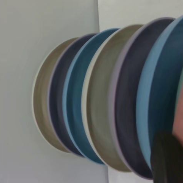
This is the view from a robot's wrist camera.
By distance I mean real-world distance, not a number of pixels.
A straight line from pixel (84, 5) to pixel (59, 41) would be 0.11 m long.
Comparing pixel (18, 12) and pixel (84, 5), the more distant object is pixel (84, 5).
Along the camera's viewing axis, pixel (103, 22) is 0.49 m out.
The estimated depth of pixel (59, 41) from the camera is 0.47 m.
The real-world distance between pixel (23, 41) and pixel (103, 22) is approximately 0.17 m.
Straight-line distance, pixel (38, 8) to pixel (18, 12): 0.04 m.
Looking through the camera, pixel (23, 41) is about 0.42 m away.
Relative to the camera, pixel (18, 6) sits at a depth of 0.41 m.
